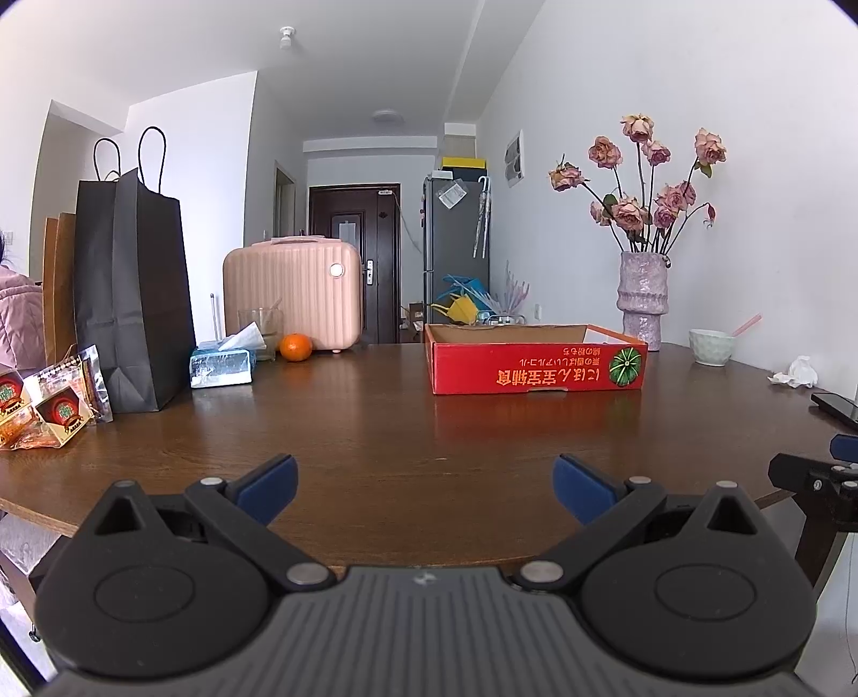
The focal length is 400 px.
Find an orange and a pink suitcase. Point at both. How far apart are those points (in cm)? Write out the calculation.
Orange: pixel (296, 347), depth ≈ 73.9 cm
Pink suitcase: pixel (293, 293), depth ≈ 79.3 cm
Offset in the image plane ≈ 11.9 cm
Depth offset = 79.3 − 73.9 = 5.4 cm
Straight-line distance = √(offset in the image plane² + depth offset²) = √(11.9² + 5.4²) = 13.1 cm
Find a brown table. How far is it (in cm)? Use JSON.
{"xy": [376, 429], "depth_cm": 41.3}
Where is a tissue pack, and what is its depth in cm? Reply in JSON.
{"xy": [221, 366], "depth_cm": 56.5}
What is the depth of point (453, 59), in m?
2.50
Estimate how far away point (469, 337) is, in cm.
74.5
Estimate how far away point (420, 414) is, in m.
0.46
